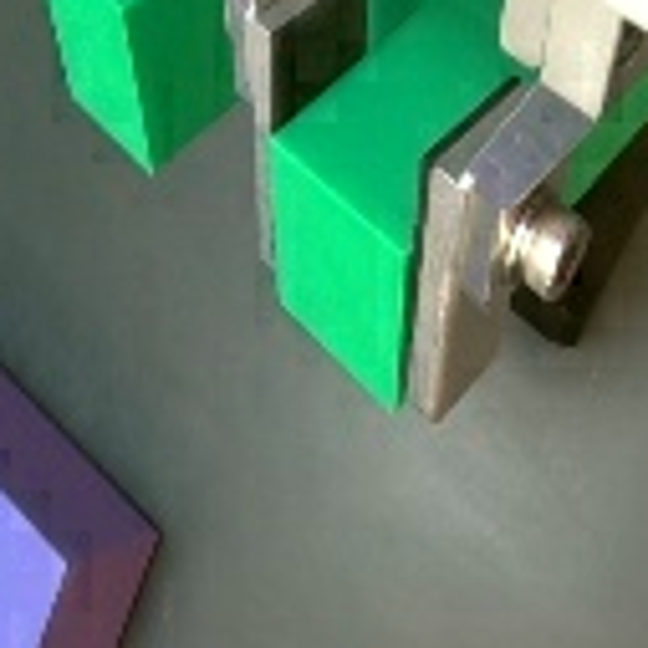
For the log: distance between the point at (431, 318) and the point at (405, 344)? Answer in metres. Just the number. 0.009
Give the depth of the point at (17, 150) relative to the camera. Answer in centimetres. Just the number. 31.7
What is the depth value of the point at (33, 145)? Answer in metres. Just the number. 0.314
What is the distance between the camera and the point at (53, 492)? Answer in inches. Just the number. 10.4
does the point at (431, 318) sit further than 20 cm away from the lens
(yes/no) No
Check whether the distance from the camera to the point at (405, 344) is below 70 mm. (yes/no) No
